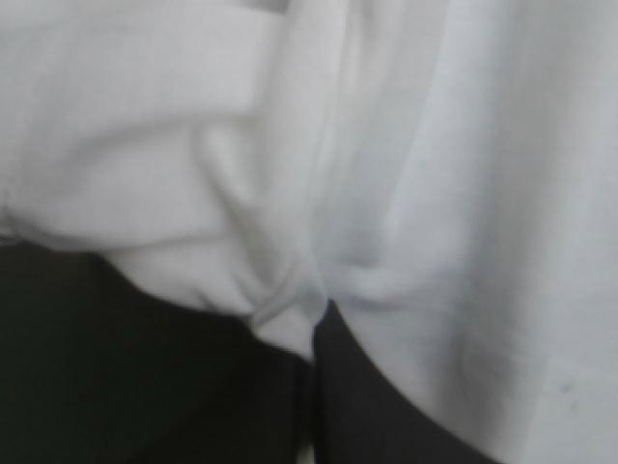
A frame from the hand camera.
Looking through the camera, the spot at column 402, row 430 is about 66 millimeters away.
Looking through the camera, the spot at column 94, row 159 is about 101 millimeters away.
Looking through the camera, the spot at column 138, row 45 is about 97 millimeters away.
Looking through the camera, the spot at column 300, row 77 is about 98 millimeters away.
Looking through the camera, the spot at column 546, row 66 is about 104 millimeters away.
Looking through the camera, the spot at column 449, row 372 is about 129 millimeters away.
